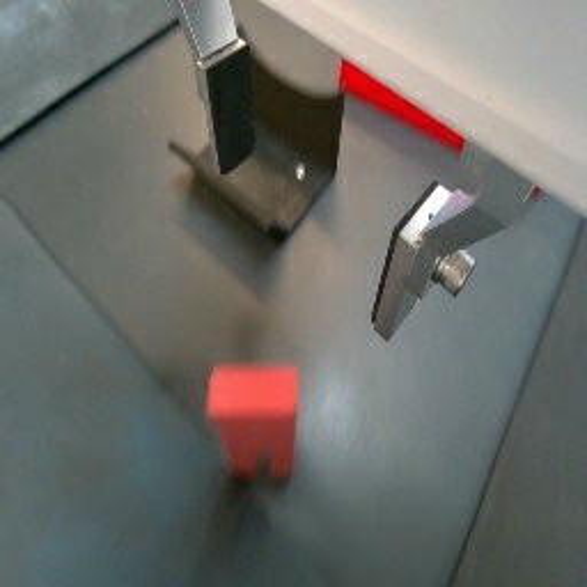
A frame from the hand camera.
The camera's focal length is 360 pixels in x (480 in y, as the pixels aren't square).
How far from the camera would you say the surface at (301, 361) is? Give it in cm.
27.9 centimetres.
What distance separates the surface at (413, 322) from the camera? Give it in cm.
29.3 centimetres.
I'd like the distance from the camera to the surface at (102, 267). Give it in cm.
31.4 centimetres.
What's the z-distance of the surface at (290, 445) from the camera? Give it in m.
0.194 metres.
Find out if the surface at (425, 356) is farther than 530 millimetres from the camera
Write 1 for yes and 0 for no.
0
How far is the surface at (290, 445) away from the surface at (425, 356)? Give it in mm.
140 millimetres.
